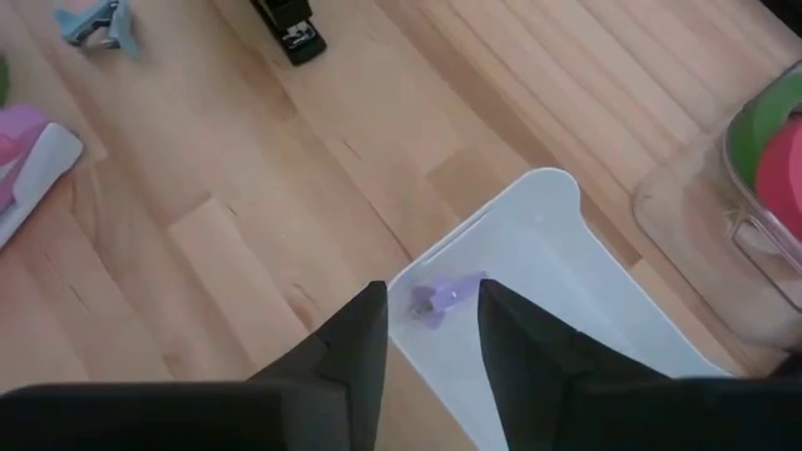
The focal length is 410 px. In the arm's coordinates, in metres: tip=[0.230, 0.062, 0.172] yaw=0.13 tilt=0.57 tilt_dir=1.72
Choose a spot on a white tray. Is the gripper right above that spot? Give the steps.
White tray: at (552, 288)
Going straight down, the gripper lands at: (415, 310)
Gap right in the picture ≈ 0.100 m
Gap up in the picture ≈ 0.015 m
Picture right, in the arm's axes = (cos(yaw), sin(yaw)) = (cos(0.13), sin(0.13)) = (0.992, 0.130)
Picture up, in the arm's axes = (-sin(yaw), cos(yaw)) = (-0.130, 0.992)
Move = gap right × picture right + gap up × picture up = 0.100 × (0.992, 0.130) + 0.015 × (-0.130, 0.992) = (0.097, 0.028) m
Goal = tip + move = (0.230, 0.062) + (0.097, 0.028) = (0.327, 0.090) m
Distance to move = √(0.097² + 0.028²) = 0.101 m
Lined up (within 0.02 m)? 0.101 ≥ 0.02, so no
